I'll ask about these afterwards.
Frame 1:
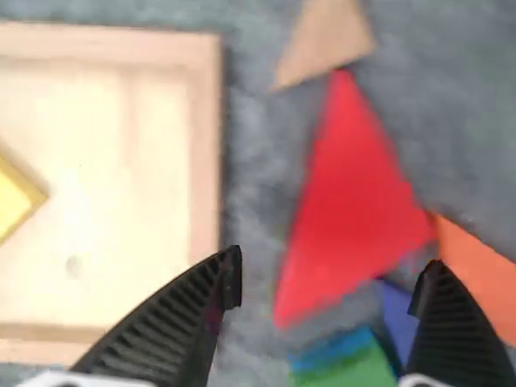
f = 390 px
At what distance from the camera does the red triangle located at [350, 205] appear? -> The red triangle located at [350, 205] sits about 5.5 inches away.
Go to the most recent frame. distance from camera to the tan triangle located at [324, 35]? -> The tan triangle located at [324, 35] sits about 4.9 inches away.
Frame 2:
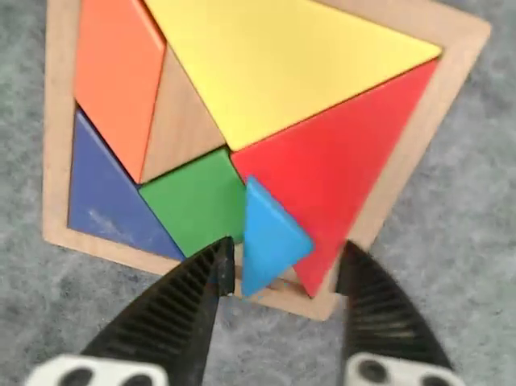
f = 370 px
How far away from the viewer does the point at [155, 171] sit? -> 5.3 inches.
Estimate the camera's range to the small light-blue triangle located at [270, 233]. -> The small light-blue triangle located at [270, 233] sits about 5.2 inches away.
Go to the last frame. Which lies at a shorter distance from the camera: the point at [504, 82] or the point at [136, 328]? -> The point at [136, 328], by the look of it.
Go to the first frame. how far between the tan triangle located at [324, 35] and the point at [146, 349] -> Looks like 4.0 inches.
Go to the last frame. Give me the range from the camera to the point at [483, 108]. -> Around 5.1 inches.
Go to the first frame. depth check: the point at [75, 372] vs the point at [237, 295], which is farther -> The point at [237, 295], it's more distant.
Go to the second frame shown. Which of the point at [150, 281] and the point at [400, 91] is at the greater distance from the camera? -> The point at [150, 281] is the farther one.
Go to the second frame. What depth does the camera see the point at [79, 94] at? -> 4.8 inches or so.
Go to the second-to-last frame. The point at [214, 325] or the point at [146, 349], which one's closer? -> The point at [146, 349], I think.
